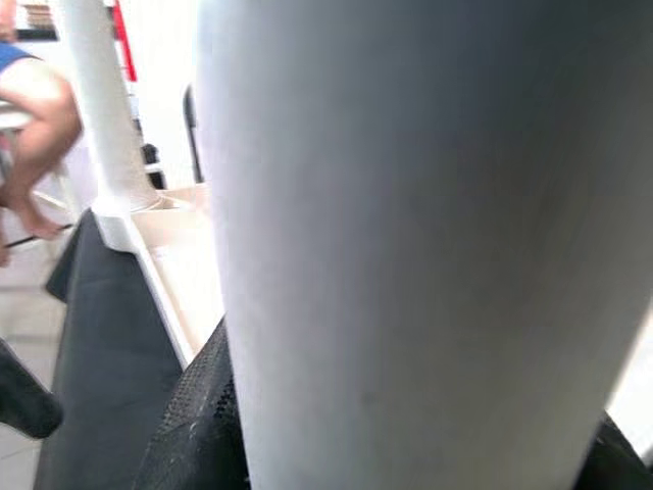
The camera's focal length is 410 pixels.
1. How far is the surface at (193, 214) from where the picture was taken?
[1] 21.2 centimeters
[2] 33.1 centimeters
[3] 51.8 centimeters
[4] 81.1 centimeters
2
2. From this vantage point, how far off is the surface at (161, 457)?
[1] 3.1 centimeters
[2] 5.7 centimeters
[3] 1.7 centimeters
2
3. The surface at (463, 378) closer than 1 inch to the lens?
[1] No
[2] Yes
1
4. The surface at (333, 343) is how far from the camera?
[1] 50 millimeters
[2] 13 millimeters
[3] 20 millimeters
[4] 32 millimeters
1
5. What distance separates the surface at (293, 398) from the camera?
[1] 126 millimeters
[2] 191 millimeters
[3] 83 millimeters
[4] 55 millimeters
4
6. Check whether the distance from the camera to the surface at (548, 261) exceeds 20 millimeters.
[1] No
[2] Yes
2
